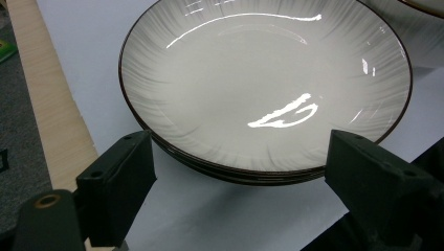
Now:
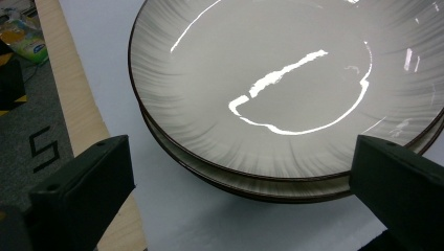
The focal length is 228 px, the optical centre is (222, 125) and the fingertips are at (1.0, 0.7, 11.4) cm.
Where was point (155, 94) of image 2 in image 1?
[143, 96]
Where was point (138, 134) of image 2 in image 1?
[119, 130]
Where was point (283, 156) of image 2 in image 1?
[260, 156]
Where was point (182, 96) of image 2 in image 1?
[168, 101]
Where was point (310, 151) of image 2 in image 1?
[284, 152]
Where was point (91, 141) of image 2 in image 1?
[66, 137]
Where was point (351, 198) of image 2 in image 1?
[319, 181]
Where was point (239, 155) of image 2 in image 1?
[220, 153]
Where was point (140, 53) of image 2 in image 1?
[131, 58]
